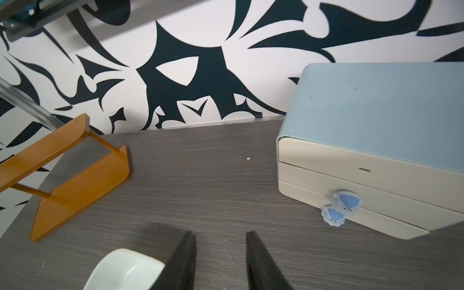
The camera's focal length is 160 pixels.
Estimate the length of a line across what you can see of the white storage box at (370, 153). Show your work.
Physical span ~ 21.1 cm
Edge pixels: (370, 63), (370, 227)
Apparent span = 227 - 63 = 164 px
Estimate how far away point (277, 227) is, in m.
0.28
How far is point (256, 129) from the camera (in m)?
0.41
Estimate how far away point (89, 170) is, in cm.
49.1
